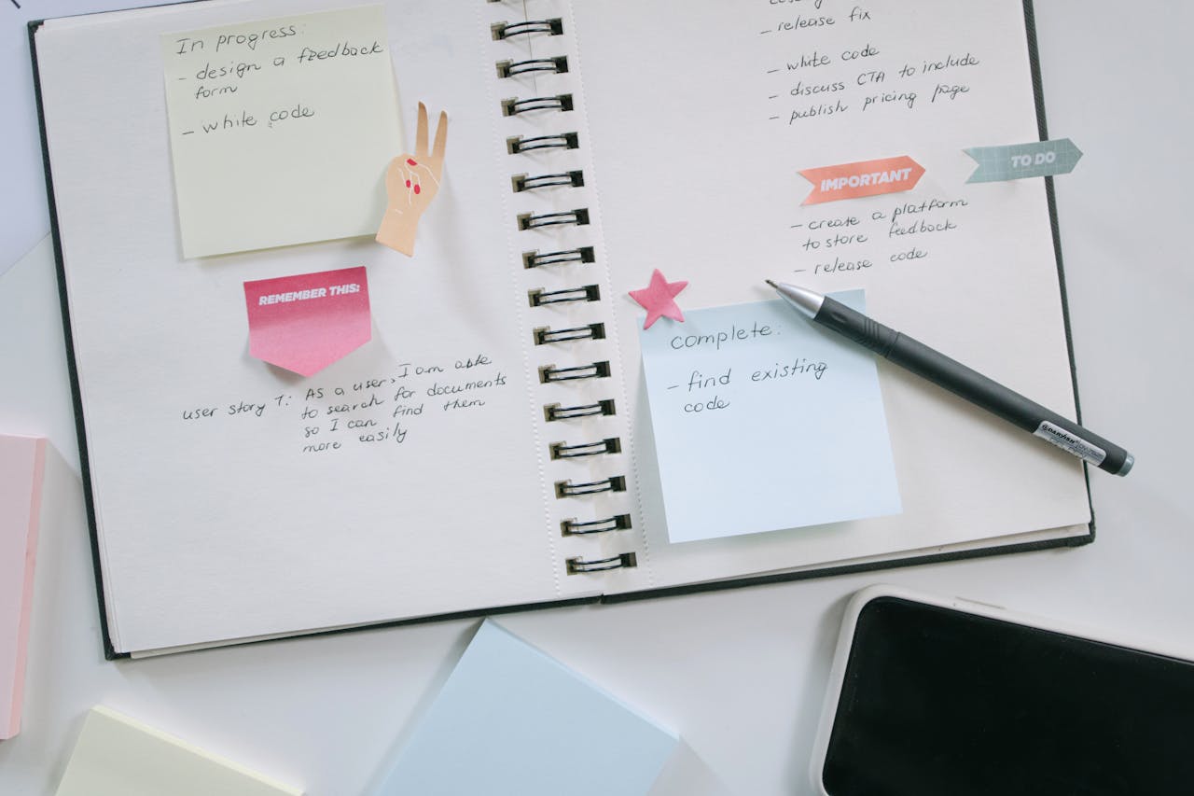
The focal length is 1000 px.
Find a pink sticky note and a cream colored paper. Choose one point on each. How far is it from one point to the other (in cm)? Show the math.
Pink sticky note: pixel (308, 318), depth ~ 33.1 cm
Cream colored paper: pixel (153, 765), depth ~ 33.5 cm
Difference across the image ~ 15.9 cm
Depth difference = 33.5 - 33.1 = 0.4 cm
Distance = sqrt(difference across the image**2 + depth difference**2) = sqrt(15.9**2 + 0.4**2) = 15.9 cm
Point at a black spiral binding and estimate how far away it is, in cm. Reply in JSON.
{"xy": [563, 295], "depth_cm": 33.3}
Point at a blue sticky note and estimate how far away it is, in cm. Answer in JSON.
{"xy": [764, 422], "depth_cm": 33.3}
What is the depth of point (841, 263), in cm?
33.6
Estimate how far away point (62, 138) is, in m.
0.333
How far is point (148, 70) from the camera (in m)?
0.331
